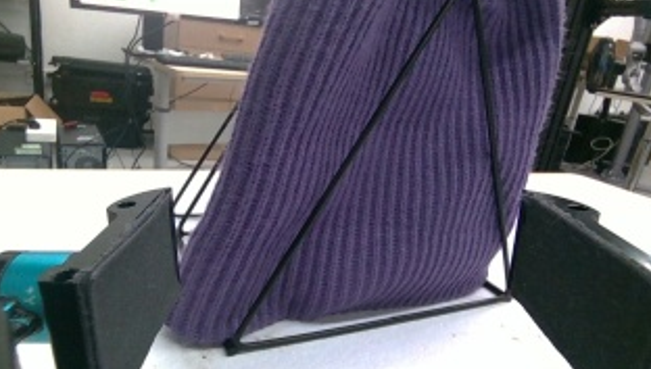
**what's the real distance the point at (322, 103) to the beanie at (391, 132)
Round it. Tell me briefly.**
Around 5 cm, point to point.

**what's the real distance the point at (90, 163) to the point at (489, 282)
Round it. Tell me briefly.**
Around 159 cm, point to point.

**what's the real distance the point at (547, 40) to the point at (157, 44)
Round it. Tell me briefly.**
Around 176 cm, point to point.

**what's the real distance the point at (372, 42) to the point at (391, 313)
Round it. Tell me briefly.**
Around 16 cm, point to point.

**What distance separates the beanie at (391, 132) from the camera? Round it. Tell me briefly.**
About 23 cm from the camera.

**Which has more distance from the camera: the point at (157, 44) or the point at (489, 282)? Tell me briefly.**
The point at (157, 44).

